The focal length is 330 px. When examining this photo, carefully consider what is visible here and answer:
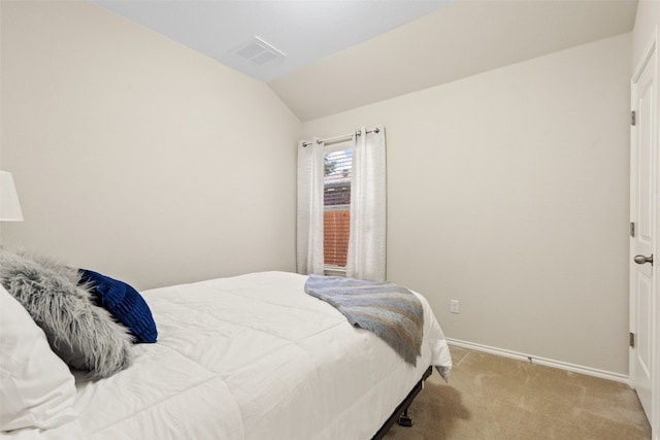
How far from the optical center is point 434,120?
321 centimetres

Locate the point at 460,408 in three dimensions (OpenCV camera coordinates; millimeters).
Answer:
(778, 1125, 1939)

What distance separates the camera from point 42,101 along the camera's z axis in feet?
7.34

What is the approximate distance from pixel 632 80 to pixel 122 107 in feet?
12.3

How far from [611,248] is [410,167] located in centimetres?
174

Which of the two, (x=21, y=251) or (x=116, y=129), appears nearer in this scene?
(x=21, y=251)

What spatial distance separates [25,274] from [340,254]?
3.25 meters

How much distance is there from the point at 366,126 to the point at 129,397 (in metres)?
3.38

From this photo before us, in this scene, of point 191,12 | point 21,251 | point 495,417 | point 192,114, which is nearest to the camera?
point 21,251

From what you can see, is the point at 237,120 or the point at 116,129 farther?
the point at 237,120

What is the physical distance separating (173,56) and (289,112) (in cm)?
150

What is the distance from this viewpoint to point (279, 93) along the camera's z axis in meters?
3.96

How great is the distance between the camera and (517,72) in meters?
2.75

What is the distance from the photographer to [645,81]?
1925 mm

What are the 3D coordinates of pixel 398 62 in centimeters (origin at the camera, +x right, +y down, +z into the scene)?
(66, -152, 312)

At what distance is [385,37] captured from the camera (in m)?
2.96

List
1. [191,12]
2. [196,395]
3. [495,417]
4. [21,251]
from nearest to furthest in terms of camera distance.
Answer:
1. [196,395]
2. [21,251]
3. [495,417]
4. [191,12]

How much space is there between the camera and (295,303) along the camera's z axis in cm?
178

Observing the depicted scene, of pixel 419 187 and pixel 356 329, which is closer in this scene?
pixel 356 329

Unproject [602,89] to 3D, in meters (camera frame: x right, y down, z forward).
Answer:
(2.00, -0.96, 2.39)

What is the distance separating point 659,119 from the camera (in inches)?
60.3

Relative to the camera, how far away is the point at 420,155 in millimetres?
3299

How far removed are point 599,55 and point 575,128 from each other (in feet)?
1.76
